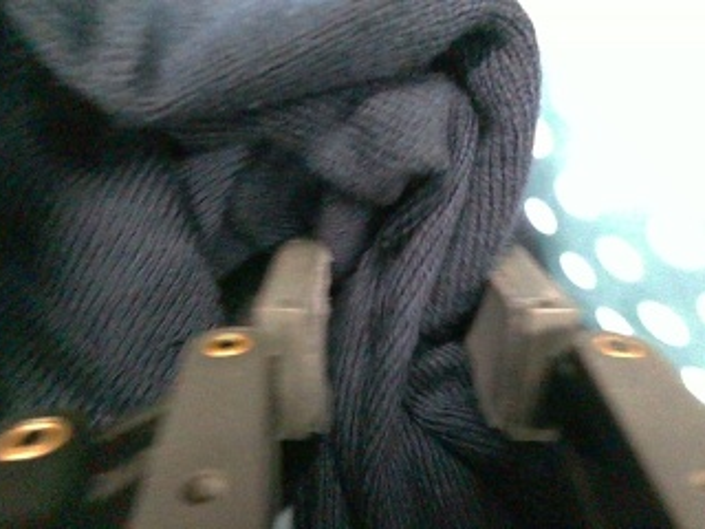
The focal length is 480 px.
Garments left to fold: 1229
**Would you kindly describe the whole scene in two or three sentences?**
Dark, ribbed knit fabric lies in soft folds across most of the view. Two grey gripper fingers with brass-coloured fittings reach in from the bottom, on either side of a bunched fold. At the right is a pale teal surface with white oval dots, washed out by bright light towards the top.

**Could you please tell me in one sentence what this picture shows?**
A close-up of a gripper with its two fingers around a fold of dark ribbed knit fabric, with a pale teal surface with white dots at the right.

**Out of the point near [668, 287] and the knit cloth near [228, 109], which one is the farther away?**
It's the point near [668, 287].

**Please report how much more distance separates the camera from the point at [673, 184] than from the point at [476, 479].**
Around 46 millimeters, I think.

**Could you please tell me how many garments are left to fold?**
1229 garments

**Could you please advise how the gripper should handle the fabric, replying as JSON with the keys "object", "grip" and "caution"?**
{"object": "dark ribbed knit fabric", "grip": "close the fingers gently on the bunched fold between them", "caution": "lift slowly so the knit does not snag or stretch"}

